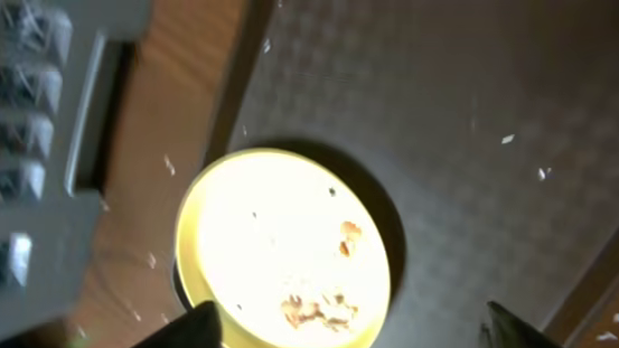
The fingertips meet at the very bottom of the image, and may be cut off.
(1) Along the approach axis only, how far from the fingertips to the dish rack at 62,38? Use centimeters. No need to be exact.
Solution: Looks like 21 cm.
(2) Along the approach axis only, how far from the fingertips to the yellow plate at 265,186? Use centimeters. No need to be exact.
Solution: Looks like 20 cm.
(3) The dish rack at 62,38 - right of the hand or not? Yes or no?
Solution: no
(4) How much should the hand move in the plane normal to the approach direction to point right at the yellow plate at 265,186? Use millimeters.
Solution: Shift 65 mm to the left and 39 mm down.
